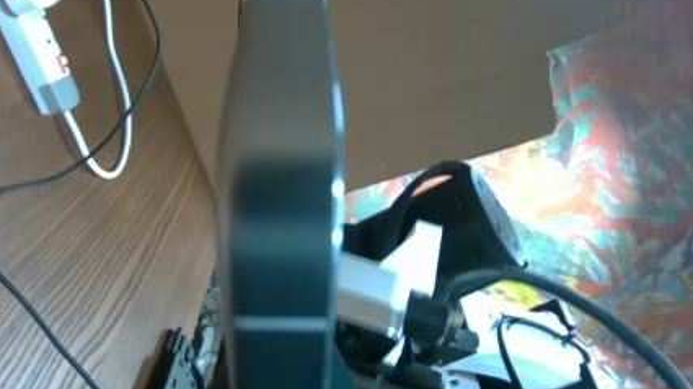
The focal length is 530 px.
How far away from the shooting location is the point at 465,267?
10.48 inches

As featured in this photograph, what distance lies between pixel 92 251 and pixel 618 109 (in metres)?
2.448

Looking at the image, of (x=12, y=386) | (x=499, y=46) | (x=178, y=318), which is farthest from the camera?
(x=499, y=46)

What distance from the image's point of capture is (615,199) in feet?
8.634

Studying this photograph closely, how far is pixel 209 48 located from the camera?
2.963 ft

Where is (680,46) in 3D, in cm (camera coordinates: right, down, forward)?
(139.2, -62.5, 235.3)

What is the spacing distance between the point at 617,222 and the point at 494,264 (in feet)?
8.890

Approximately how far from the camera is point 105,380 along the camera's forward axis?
51.3 centimetres

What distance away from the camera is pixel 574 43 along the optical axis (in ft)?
3.066

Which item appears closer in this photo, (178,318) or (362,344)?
(362,344)

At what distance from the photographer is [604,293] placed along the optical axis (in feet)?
9.353

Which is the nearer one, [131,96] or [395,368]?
[395,368]

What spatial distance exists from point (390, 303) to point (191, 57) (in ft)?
2.719

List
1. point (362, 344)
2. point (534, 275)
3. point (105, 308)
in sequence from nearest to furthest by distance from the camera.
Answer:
point (362, 344) → point (534, 275) → point (105, 308)

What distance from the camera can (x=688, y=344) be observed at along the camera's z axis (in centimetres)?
297.3

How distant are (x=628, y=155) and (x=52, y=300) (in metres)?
2.607

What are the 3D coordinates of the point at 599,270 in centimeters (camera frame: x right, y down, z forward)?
(124.9, 38.0, 279.6)

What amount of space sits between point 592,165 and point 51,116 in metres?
2.488

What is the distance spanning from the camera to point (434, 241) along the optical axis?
22.0 centimetres

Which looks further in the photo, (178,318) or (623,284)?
(623,284)

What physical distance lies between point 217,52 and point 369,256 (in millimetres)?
715

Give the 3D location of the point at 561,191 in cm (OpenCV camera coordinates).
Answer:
(100.2, -1.7, 261.0)

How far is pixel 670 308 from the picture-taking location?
2.886 metres
